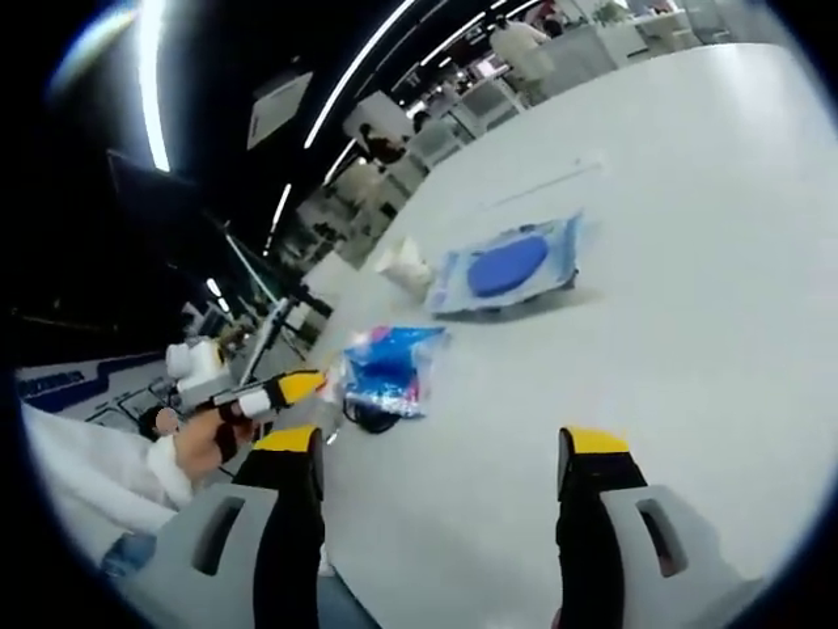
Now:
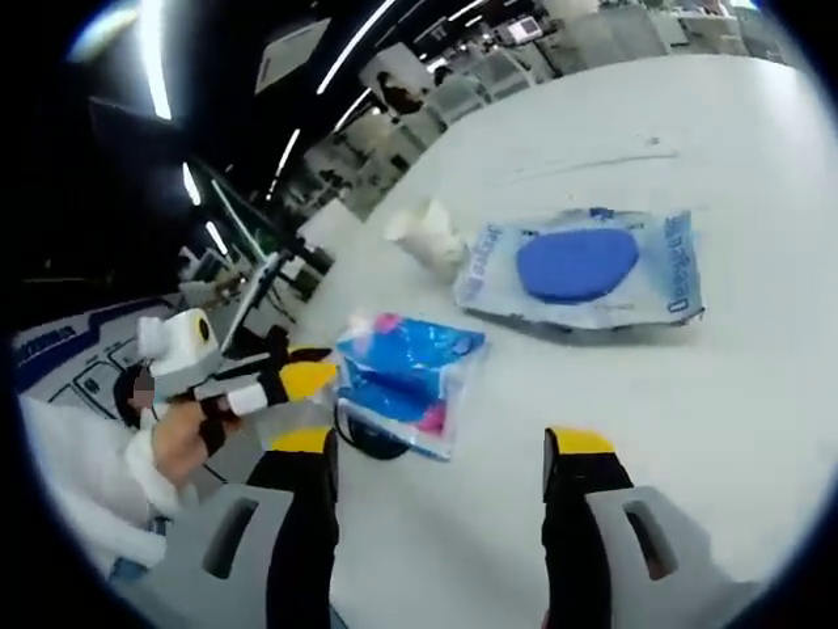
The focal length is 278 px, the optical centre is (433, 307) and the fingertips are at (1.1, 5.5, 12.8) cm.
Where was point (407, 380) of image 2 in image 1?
[392, 362]
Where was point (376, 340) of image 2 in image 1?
[372, 345]
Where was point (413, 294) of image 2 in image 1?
[397, 313]
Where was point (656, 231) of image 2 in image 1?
[560, 231]
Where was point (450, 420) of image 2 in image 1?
[425, 387]
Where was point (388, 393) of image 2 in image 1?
[382, 379]
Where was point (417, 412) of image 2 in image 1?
[401, 387]
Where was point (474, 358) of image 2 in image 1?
[439, 343]
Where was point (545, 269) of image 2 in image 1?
[486, 275]
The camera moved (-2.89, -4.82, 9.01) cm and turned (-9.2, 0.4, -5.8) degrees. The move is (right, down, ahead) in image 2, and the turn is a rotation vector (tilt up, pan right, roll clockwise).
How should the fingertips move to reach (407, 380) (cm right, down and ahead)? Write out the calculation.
Same point in image 1: (392, 362)
Lens distortion: small
Without the rotation = (392, 362) rotated by (9.2, -0.4, 5.8) degrees = (388, 312)
Disparity in y = 312 - 380 = -68 px
Pixels from centre = 312 - 307 = 5 px
Depth = (focal length * move down - pixels from centre * move ahead) / disparity = (278 * (-4.82) - 5 * 9.01) / (-68) = (-1339.96 - 45.05) / (-68) = -1385.01 / (-68) = 20.4 cm
Right of the camera ≈ -2.0 cm
Down from the camera ≈ 5.5 cm
From the fingertips = (right, down, depth) - fingertips = (-2.0, 5.5, 20.4) - (1.1, 5.5, 12.8) = (-3.1, 0.0, 7.6) cm
If I closed now, would that point be between the fingertips? no
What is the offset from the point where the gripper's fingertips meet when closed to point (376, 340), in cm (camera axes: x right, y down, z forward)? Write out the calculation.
Same point in image 1: (372, 345)
Lens distortion: small
Without the rotation = (372, 345) rotated by (9.2, -0.4, 5.8) degrees = (369, 294)
Disparity in y = 294 - 340 = -46 px
Pixels from centre = 294 - 307 = -13 px
Depth = (focal length * move down - pixels from centre * move ahead) / disparity = (278 * (-4.82) - (-13) * 9.01) / (-46) = (-1339.96 - (-117.13)) / (-46) = -1222.83 / (-46) = 26.6 cm
Right of the camera ≈ -5.6 cm
Down from the camera ≈ 3.2 cm
From the fingertips = (right, down, depth) - fingertips = (-5.6, 3.2, 26.6) - (1.1, 5.5, 12.8) = (-6.7, -2.3, 13.8) cm
If I closed now, would that point be between the fingertips? no
